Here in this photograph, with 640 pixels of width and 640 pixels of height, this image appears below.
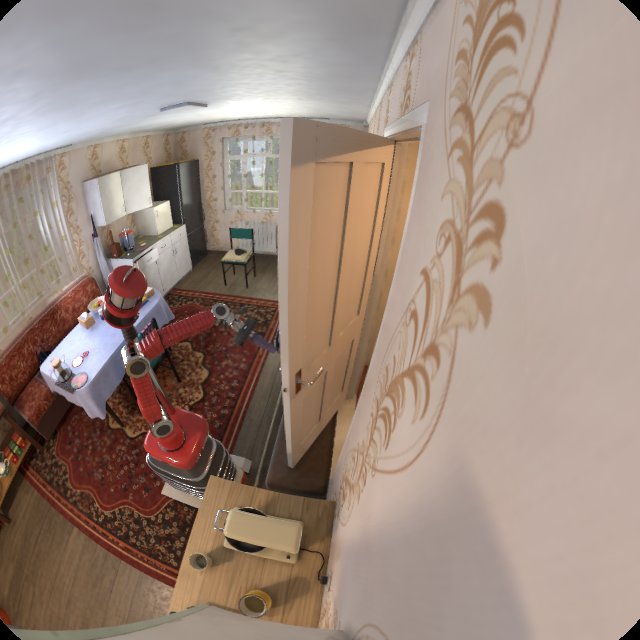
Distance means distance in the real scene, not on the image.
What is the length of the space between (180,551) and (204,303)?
3074 millimetres

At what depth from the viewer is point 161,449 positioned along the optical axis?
1092 millimetres

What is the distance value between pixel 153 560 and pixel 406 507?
2.147 metres

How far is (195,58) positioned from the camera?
23.26 inches

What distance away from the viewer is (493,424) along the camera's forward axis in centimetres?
15.1

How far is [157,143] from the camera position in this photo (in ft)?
10.127

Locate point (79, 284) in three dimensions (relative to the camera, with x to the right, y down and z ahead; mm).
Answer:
(-2890, -427, 2222)

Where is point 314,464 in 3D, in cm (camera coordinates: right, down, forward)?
(-4.1, 107.2, 176.0)

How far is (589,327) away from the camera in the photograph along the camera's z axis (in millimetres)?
80

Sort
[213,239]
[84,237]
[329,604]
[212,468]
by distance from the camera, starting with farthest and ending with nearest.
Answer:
1. [213,239]
2. [84,237]
3. [212,468]
4. [329,604]

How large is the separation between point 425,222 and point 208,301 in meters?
3.635

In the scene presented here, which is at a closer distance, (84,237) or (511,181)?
(511,181)

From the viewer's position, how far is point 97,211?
2.235 meters

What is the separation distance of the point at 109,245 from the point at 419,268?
4.037 m

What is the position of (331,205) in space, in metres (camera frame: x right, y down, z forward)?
(0.038, -0.382, 0.824)

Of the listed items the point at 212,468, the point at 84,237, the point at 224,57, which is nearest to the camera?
the point at 224,57

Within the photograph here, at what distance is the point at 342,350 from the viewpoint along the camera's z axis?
5.064 feet

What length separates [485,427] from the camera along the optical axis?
16.1 cm

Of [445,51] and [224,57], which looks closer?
[445,51]

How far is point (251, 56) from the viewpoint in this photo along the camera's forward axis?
26.41 inches

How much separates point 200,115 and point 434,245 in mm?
3377

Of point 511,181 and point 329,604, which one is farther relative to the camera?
point 329,604

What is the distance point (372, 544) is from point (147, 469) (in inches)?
86.39
